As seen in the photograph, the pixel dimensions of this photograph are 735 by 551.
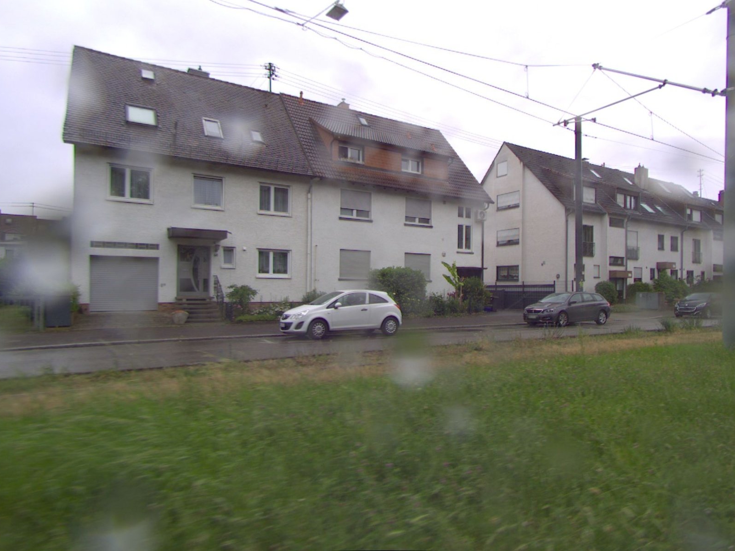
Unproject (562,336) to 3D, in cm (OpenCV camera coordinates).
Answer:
(539, 162, 1224)

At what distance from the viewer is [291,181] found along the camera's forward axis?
841 inches

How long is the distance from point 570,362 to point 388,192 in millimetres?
18104

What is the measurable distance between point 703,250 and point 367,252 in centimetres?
3506

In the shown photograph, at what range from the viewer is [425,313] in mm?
21308

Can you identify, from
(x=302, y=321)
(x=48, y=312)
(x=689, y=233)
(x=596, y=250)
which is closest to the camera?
(x=302, y=321)

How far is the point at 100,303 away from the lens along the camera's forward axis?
17.9 metres

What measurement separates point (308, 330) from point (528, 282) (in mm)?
20536

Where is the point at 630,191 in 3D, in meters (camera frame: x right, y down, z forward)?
(21.34, -6.54, 35.75)

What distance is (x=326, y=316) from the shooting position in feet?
45.1

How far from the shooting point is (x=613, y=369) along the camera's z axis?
542 cm

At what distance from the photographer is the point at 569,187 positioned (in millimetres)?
31952

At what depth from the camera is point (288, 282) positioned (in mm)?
21251

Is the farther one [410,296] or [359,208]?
[359,208]

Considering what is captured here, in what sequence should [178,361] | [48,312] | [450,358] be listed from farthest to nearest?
[178,361] → [48,312] → [450,358]

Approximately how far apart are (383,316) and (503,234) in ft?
77.5

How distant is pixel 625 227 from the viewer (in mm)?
34801

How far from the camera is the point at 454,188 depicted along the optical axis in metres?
25.8

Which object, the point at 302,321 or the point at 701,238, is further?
the point at 701,238

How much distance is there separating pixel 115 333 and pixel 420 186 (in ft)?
53.7

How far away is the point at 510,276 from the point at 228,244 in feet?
74.0

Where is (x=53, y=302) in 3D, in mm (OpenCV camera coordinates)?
(-9831, 825, 14602)

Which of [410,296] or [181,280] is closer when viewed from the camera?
[181,280]
